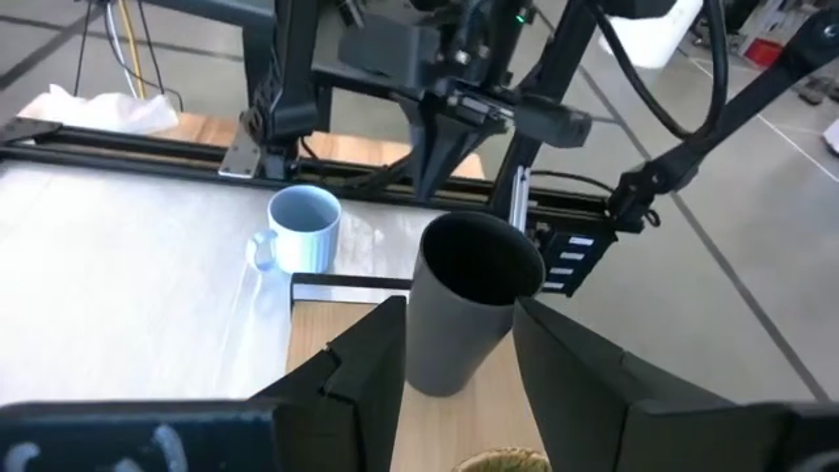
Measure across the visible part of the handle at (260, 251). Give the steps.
Physical span: about 5.0 cm
Endpoints: (260, 270), (262, 231)
Apparent span = sqrt((262 - 260)^2 + (270 - 231)^2) = 39 px
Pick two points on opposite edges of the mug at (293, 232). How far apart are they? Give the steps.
Physical span: about 11.2 cm
Endpoints: (288, 272), (300, 185)
Apparent span = sqrt((300 - 288)^2 + (272 - 185)^2) = 88 px
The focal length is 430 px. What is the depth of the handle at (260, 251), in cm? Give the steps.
Depth = focal length * physical span / apparent span = 430 * 5.0 / 39 = 55.1 cm
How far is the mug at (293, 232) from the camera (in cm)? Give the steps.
Depth = focal length * physical span / apparent span = 430 * 11.2 / 88 = 54.7 cm
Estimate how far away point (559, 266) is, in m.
0.859
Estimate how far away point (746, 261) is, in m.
2.260
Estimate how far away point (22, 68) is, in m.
2.287
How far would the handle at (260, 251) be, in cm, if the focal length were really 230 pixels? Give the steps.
Depth = focal length * physical span / apparent span = 230 * 5.0 / 39 = 29.5 cm
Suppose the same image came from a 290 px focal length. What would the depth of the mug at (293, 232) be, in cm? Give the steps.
Depth = focal length * physical span / apparent span = 290 * 11.2 / 88 = 36.9 cm
